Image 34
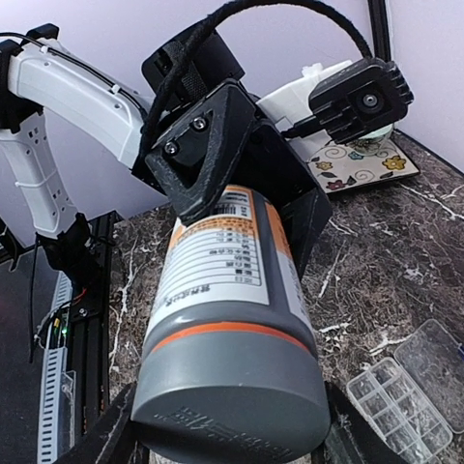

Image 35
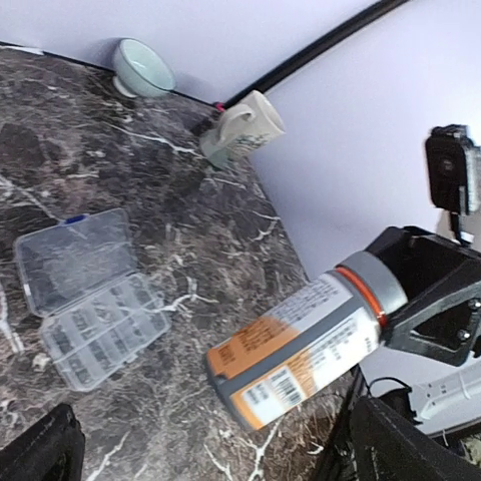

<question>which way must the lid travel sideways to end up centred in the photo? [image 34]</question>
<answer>left</answer>
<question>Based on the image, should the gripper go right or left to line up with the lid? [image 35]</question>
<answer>left</answer>
